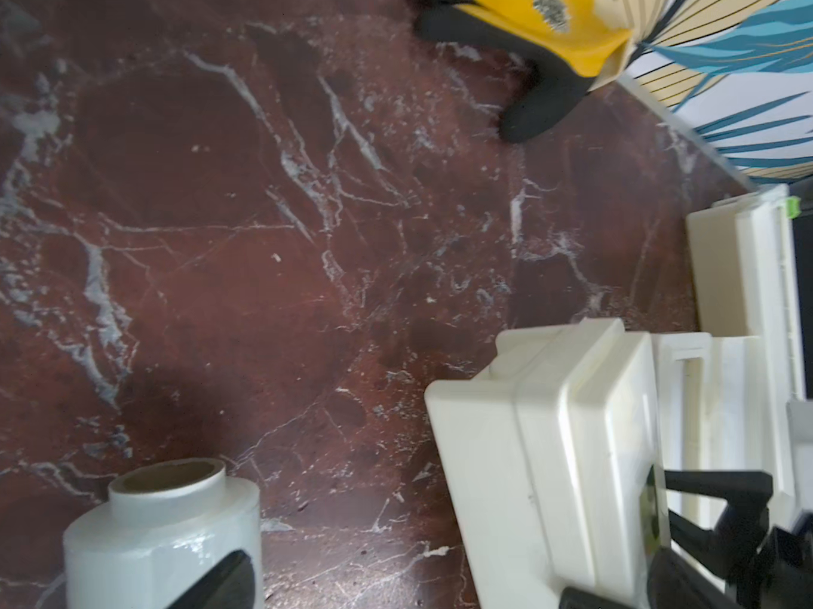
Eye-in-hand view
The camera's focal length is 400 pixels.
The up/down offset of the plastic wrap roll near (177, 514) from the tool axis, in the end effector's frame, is 4 cm down.
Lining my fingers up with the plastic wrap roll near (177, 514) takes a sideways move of 10 cm to the left.
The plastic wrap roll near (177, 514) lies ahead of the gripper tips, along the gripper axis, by 4 cm.
